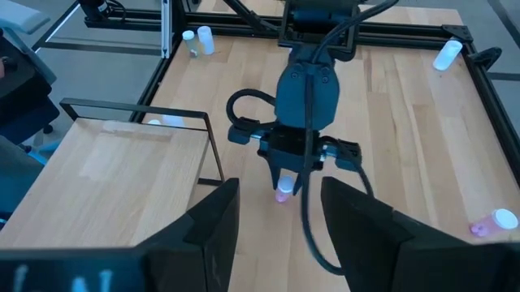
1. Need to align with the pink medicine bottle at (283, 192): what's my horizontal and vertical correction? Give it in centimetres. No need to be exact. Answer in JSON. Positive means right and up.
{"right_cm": 3, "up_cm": -16}
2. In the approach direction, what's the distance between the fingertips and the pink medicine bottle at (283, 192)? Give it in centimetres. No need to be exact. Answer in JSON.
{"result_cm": 26}
